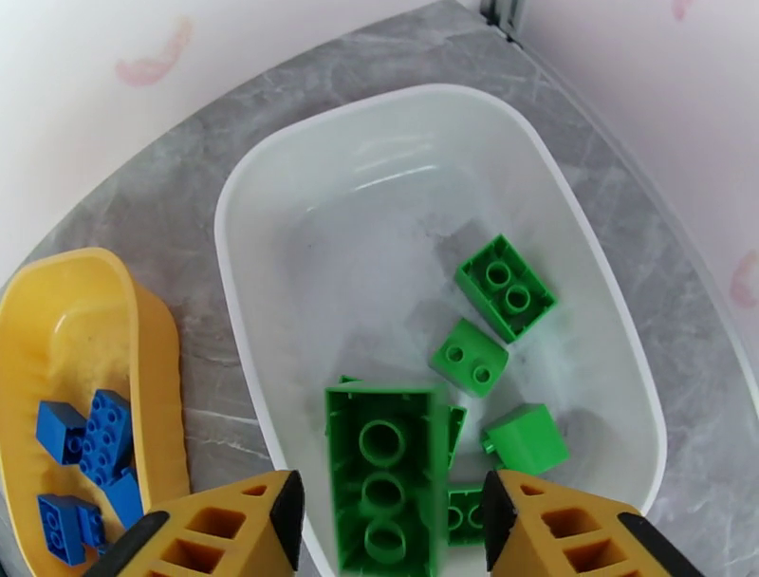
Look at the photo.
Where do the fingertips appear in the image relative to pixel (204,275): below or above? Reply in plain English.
In the image, the fingertips are below pixel (204,275).
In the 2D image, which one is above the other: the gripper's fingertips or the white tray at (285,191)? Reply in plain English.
The white tray at (285,191) appears above the gripper's fingertips in the 2D image.
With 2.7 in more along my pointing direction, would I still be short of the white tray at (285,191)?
yes
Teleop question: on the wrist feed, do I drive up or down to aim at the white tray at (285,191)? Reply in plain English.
Shift up.
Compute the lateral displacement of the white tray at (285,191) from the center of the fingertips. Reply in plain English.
Approximately 2.3 in to the left.
